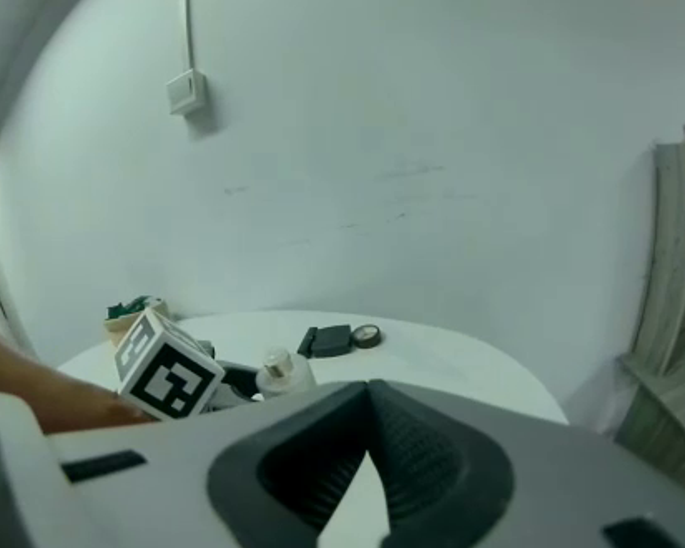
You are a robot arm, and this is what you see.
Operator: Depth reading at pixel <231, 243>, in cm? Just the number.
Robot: 62.6
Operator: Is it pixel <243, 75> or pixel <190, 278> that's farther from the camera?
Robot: pixel <190, 278>
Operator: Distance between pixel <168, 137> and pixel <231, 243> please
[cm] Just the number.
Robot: 35.0
